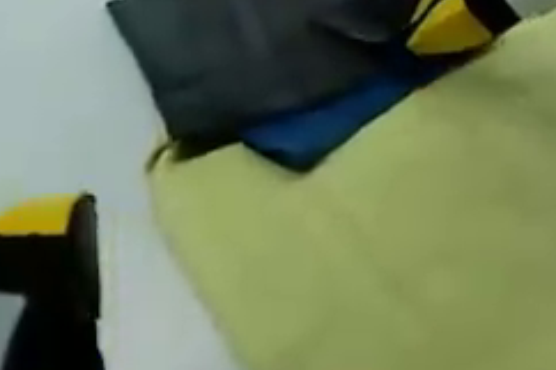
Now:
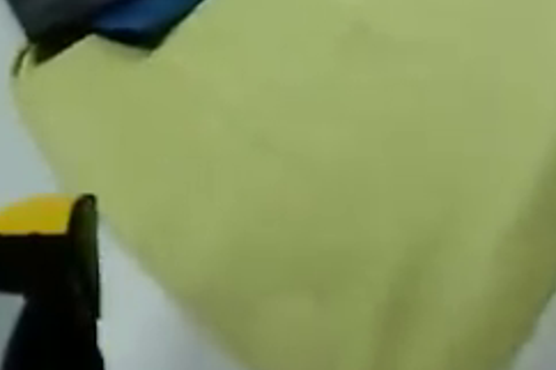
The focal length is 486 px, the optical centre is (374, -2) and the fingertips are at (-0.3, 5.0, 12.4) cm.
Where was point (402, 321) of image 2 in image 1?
out of view
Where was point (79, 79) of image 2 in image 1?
[221, 193]
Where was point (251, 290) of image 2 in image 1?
out of view
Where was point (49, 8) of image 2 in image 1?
[198, 109]
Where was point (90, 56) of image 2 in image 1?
[235, 168]
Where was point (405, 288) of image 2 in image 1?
out of view
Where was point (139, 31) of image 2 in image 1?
[292, 153]
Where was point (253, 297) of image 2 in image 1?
out of view
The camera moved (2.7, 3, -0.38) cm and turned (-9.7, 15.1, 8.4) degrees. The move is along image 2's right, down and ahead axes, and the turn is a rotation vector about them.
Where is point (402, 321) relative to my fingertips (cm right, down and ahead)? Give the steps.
In image 1: out of view, so can't triangulate
Depth by eye ≈ 13.7 cm
Right of the camera ≈ 0.9 cm
Down from the camera ≈ 10.9 cm
Offset = (right, down, depth) − fingertips = (0.9, 10.9, 13.7) − (-0.3, 5.0, 12.4) = (1.2, 5.9, 1.3) cm
Between the fingers? no
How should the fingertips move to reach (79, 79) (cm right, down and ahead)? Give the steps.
In image 1: (221, 193)
Lens distortion: too large to triangulate
Depth by eye ≈ 19.4 cm
Right of the camera ≈ -13.7 cm
Down from the camera ≈ 3.8 cm
Offset = (right, down, depth) − fingertips = (-13.7, 3.8, 19.4) − (-0.3, 5.0, 12.4) = (-13.4, -1.2, 7.0) cm
Between the fingers? no
